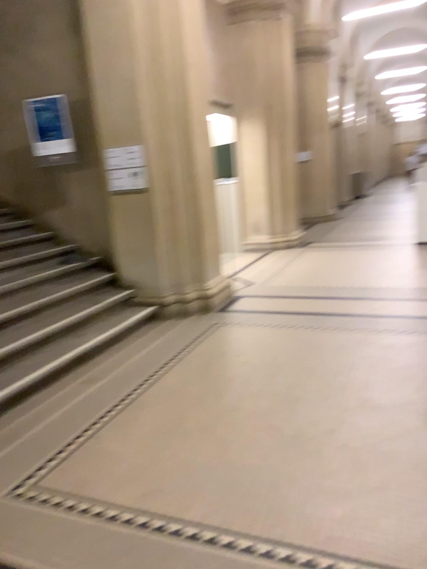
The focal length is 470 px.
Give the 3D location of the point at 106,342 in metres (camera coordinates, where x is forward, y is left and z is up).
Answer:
(4.30, 0.99, -0.54)

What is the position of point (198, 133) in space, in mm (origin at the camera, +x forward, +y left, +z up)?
(4961, 174, 1580)

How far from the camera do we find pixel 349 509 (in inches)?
80.2

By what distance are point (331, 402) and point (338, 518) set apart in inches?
40.6

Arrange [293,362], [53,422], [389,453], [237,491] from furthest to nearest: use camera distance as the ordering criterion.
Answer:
1. [293,362]
2. [53,422]
3. [389,453]
4. [237,491]

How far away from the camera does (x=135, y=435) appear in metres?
2.78

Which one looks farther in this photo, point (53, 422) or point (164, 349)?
point (164, 349)

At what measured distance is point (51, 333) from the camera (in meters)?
4.11

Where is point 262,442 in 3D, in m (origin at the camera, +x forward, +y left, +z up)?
(2.59, -0.27, -0.88)

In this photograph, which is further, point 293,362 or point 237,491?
point 293,362

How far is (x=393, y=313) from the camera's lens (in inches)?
181

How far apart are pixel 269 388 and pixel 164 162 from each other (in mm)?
2727

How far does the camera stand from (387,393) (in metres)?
3.02

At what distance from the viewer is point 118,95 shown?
466 centimetres

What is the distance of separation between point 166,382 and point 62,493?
127 cm

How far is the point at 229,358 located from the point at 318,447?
1420mm

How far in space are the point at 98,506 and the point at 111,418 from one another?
856 mm

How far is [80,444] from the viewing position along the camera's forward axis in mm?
2734

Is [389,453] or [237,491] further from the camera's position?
[389,453]

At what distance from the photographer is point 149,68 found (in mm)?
4633

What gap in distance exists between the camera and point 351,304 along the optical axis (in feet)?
16.1

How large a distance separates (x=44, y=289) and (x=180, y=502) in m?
3.15

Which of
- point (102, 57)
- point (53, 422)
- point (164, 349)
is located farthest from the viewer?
point (102, 57)
